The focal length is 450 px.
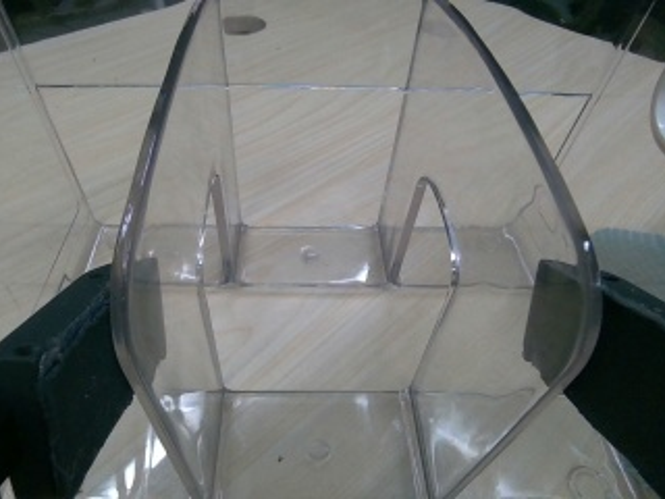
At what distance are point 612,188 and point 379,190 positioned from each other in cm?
15.2

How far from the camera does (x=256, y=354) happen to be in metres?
0.203

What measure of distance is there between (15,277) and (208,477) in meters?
0.151

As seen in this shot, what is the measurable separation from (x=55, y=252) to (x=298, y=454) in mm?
167

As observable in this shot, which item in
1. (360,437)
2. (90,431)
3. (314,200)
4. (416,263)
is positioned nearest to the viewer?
(90,431)

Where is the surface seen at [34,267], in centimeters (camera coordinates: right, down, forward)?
(-15.6, 0.9, 22.6)

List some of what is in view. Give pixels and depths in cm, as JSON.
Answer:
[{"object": "organizer", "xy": [352, 258], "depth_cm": 24.5}]

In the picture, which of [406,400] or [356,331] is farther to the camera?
[356,331]

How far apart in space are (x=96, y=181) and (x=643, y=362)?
28.7 centimetres

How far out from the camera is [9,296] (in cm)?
21.2

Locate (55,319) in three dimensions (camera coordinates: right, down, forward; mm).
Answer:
(-41, 10, 64)

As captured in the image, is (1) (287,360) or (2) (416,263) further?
(2) (416,263)

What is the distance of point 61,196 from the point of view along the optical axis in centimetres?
26.1

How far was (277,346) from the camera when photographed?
8.14 inches

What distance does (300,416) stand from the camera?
18.6 cm

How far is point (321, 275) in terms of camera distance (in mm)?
236

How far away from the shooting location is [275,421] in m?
0.184

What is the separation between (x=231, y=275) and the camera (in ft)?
0.762
